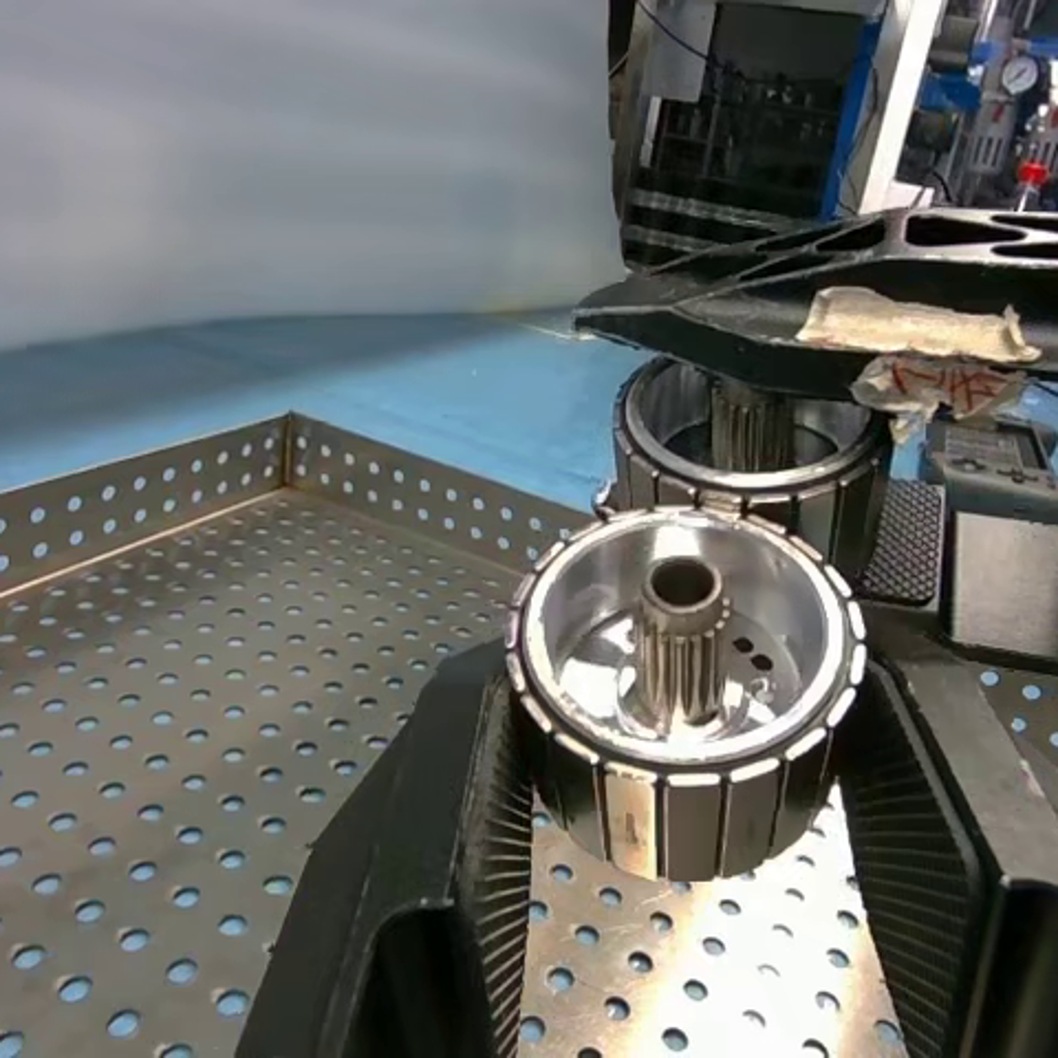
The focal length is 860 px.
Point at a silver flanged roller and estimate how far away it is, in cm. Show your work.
Location: (686, 644)
Edge pixels: (676, 510), (702, 877)
Size in pixels = √((702 − 676)² + (877 − 510)²) = 368 px
Real size ≈ 3.7 cm
Distance from the camera = focal length × real size / size in pixels = 860 × 3.7 / 368 = 8.6 cm
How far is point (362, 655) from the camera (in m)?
0.331
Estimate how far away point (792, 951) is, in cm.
23.0
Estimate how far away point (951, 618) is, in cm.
12.8
